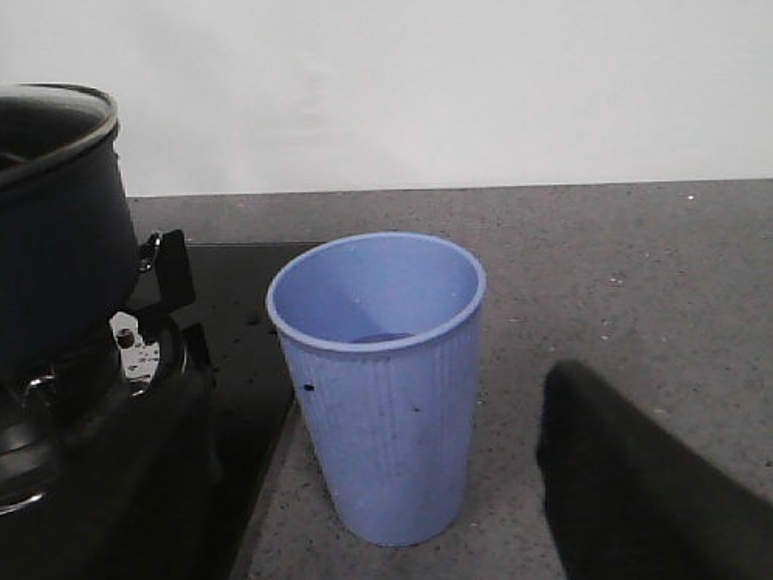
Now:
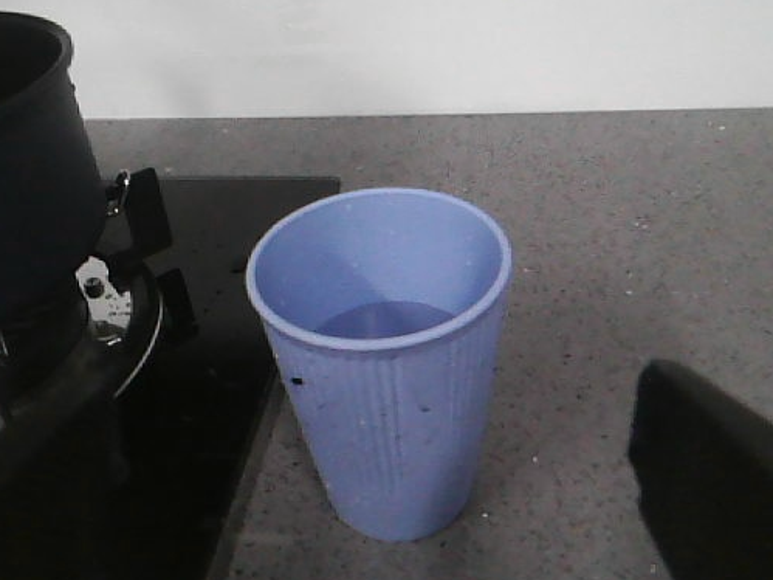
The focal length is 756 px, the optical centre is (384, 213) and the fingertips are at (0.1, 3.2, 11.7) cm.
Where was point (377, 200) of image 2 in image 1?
[375, 242]
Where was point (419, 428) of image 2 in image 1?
[411, 428]
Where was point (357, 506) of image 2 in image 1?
[360, 510]
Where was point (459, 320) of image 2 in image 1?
[442, 327]
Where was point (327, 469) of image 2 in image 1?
[334, 474]
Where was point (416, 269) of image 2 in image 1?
[410, 302]
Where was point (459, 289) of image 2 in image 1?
[444, 312]
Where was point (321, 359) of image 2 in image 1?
[329, 363]
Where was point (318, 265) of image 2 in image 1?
[325, 297]
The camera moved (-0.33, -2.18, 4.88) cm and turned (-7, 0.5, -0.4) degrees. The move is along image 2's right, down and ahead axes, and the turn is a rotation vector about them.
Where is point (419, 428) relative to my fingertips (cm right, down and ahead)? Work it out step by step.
In image 1: (411, 428)
Lens distortion: small
Without the rotation = (411, 428) rotated by (7, -0.5, 0.4) degrees = (403, 331)
Disparity in y = 331 - 428 = -97 px
Pixels from centre = 331 - 213 = 118 px
Depth = (focal length · move down - pixels from centre · move ahead) / disparity = (756 · (-2.18) - 118 · 4.88) / (-97) = (-1648.08 - 575.84) / (-97) = -2223.92 / (-97) = 22.9 cm
Right of the camera = (x - centre x) · depth / focal length = (419 - 384) · 22.9 / 756 = 1.1 cm
Down from the camera = (y - centre y) · depth / focal length = (428 - 213) · 22.9 / 756 = 6.5 cm
From the fingertips = (right, down, depth) - fingertips = (1.1, 6.5, 22.9) - (0.1, 3.2, 11.7) = (1.0, 3.3, 11.2) cm
Would closing now pinch that exact spot? no
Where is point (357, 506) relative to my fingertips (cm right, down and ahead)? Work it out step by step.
In image 1: (360, 510)
Lens distortion: small
Without the rotation = (360, 510) rotated by (7, -0.5, 0.4) degrees = (353, 408)
Disparity in y = 408 - 506 = -98 px
Pixels from centre = 408 - 213 = 195 px
Depth = (focal length · move down - pixels from centre · move ahead) / disparity = (756 · (-2.18) - 195 · 4.88) / (-98) = (-1648.08 - 951.6) / (-98) = -2599.68 / (-98) = 26.5 cm
Right of the camera = (x - centre x) · depth / focal length = (357 - 384) · 26.5 / 756 = -0.9 cm
Down from the camera = (y - centre y) · depth / focal length = (506 - 213) · 26.5 / 756 = 10.3 cm
From the fingertips = (right, down, depth) - fingertips = (-0.9, 10.3, 26.5) - (0.1, 3.2, 11.7) = (-1.0, 7.1, 14.8) cm
Would closing now pinch that exact spot? no
